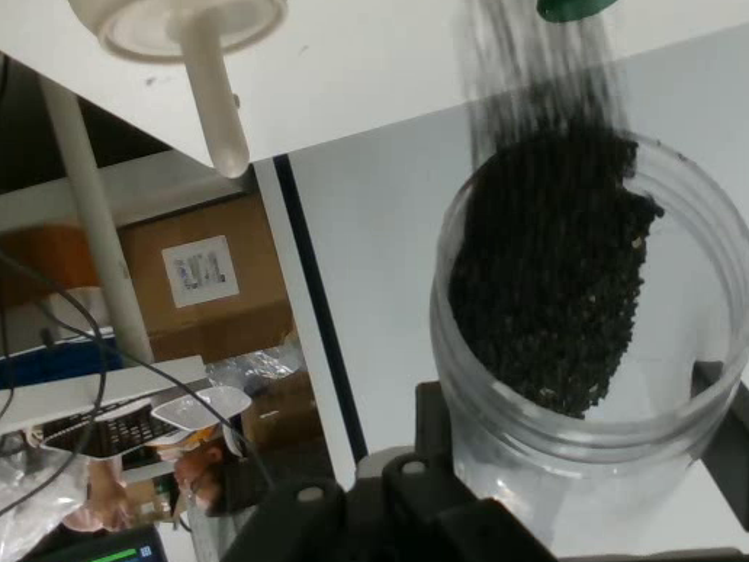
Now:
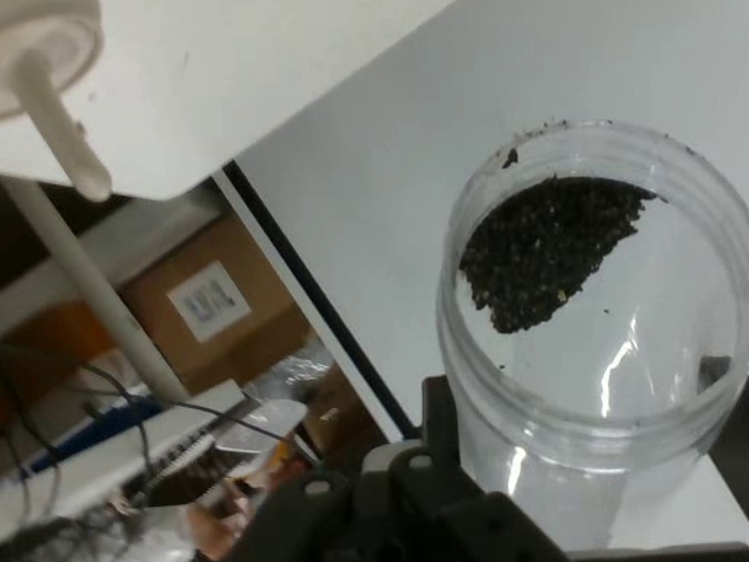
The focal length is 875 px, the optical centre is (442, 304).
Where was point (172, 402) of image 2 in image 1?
[136, 360]
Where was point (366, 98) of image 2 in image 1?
[427, 134]
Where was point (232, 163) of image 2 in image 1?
[285, 157]
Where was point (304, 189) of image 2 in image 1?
[336, 198]
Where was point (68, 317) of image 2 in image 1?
[60, 240]
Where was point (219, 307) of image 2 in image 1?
[209, 280]
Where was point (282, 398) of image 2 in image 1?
[233, 386]
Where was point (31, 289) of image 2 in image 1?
[33, 200]
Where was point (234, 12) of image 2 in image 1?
[367, 22]
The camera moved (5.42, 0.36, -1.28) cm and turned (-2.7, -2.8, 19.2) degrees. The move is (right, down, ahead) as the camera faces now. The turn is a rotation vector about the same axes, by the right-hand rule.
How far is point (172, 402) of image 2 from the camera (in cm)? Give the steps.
Same point in image 1: (136, 360)
Lens distortion: small
Without the rotation = (136, 360) rotated by (2.7, 2.8, -19.2) degrees = (211, 407)
Disparity in x = 211 - 172 = 39 px
Pixels from centre = 211 - 442 = -231 px
Depth = (focal length * move right - pixels from centre * move ahead) / disparity = (875 * 5.42 - (-231) * (-1.28)) / 39 = (4742.5 - 295.68) / 39 = 4446.82 / 39 = 114.0 cm
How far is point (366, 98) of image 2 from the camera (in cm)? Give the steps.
Same point in image 1: (427, 134)
Lens distortion: small
Without the rotation = (427, 134) rotated by (2.7, 2.8, -19.2) degrees = (407, 99)
Disparity in x = 407 - 366 = 41 px
Pixels from centre = 407 - 442 = -35 px
Depth = (focal length * move right - pixels from centre * move ahead) / disparity = (875 * 5.42 - (-35) * (-1.28)) / 41 = (4742.5 - 44.8) / 41 = 4697.7 / 41 = 114.6 cm
